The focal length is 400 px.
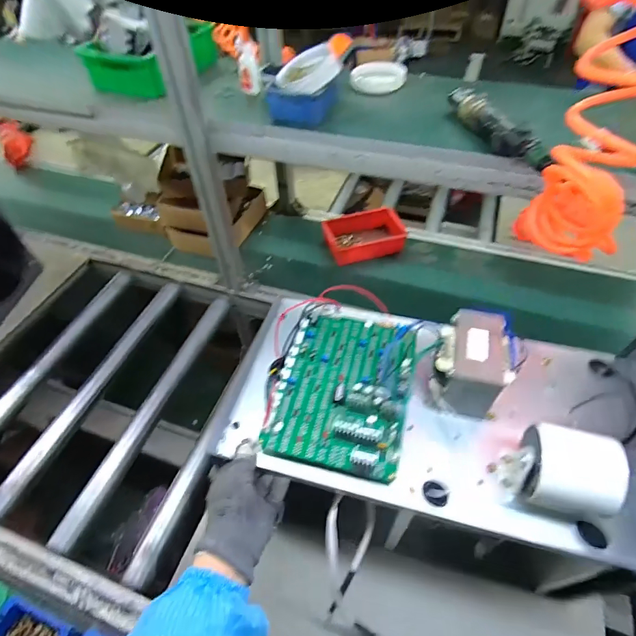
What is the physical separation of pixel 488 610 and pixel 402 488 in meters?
0.320

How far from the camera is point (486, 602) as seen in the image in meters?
0.594

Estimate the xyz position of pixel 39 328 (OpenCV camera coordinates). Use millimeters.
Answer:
(-688, 25, 991)

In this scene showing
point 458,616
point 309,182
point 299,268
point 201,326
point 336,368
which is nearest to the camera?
point 336,368

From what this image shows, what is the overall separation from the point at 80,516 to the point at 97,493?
0.040m

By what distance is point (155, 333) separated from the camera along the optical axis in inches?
43.01

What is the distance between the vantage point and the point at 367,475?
0.443 m

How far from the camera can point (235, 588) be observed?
35.6 cm

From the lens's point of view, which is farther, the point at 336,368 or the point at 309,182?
the point at 309,182

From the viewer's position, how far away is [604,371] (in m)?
0.523

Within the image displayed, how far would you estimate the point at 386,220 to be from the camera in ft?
3.484

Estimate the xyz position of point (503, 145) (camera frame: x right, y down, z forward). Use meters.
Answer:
(0.266, -0.247, 0.574)

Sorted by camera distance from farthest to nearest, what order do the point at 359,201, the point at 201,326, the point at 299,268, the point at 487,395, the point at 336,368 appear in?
the point at 359,201 > the point at 299,268 > the point at 201,326 > the point at 336,368 > the point at 487,395

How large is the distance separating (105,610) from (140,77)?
876mm

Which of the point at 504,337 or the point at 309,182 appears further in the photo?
the point at 309,182

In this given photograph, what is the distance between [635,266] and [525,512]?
821 millimetres

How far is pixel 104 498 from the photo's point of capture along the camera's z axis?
2.334 feet

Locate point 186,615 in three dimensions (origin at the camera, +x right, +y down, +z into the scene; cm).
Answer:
(-10.5, 23.6, 31.8)

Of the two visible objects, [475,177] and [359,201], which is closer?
[475,177]

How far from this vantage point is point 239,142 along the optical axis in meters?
0.741

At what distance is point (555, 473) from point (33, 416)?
3.932 ft

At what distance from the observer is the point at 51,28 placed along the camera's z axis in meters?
1.400

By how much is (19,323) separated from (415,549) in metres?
0.968
